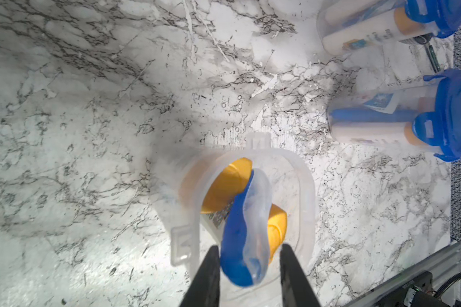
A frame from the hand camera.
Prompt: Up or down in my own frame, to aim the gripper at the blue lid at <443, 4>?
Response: Up

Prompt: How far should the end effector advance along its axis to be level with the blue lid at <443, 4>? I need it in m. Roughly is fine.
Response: Around 0.18 metres

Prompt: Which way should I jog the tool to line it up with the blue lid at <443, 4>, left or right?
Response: Right

